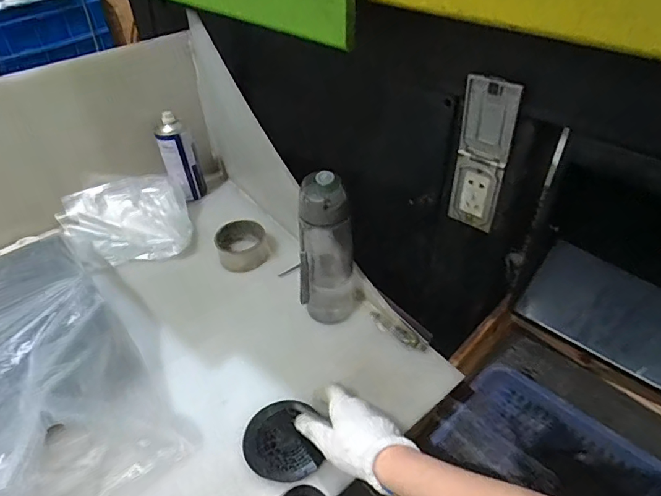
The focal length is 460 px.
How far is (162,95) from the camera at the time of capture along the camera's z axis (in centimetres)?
87.0

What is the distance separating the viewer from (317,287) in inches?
26.05

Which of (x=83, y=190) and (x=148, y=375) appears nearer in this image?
(x=148, y=375)

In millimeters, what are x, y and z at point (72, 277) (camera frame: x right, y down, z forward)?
(-363, 42, 650)

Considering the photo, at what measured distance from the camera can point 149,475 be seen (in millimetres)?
541

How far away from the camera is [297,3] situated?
584 millimetres

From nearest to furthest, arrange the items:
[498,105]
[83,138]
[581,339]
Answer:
[498,105]
[581,339]
[83,138]

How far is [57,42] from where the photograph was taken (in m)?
2.022

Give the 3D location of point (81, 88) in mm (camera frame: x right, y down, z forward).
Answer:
(-432, -277, 804)

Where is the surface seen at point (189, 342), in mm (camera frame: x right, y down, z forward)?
(-214, 143, 702)

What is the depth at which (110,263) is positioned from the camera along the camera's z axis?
2.664 feet

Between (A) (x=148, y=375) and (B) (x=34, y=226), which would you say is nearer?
(A) (x=148, y=375)

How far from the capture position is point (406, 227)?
0.812 metres

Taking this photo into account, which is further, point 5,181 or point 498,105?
point 5,181

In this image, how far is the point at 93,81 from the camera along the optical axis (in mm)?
809

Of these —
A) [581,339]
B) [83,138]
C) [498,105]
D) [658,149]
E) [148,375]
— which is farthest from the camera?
[83,138]

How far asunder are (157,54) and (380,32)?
427mm

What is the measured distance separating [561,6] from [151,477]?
25.71 inches

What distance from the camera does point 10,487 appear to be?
44.6cm

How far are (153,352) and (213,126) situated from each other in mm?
465

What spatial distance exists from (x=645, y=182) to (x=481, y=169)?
0.624ft

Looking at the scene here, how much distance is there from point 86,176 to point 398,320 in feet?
2.069

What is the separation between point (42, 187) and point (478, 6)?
0.777 meters
